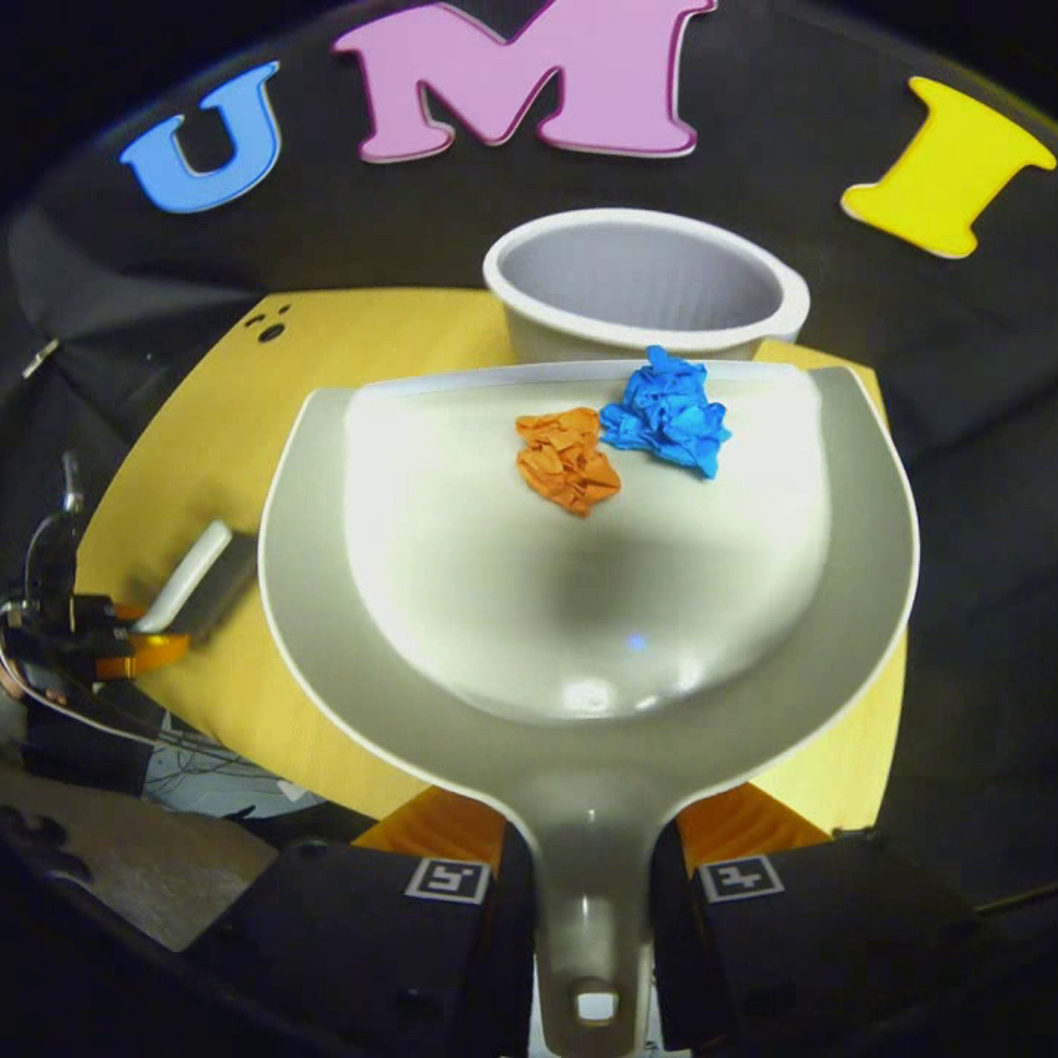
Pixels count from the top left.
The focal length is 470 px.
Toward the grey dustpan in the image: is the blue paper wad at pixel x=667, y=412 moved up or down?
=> Down.
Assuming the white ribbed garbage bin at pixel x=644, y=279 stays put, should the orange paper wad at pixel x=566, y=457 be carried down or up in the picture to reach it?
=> Up.
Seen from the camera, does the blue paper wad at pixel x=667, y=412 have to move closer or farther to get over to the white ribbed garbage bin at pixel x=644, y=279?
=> Farther.
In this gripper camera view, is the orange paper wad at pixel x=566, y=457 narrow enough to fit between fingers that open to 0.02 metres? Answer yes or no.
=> No.
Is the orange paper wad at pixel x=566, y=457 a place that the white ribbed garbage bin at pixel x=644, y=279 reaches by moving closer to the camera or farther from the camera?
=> Closer.
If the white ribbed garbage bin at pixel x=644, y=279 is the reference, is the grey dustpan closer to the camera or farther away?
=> Closer.
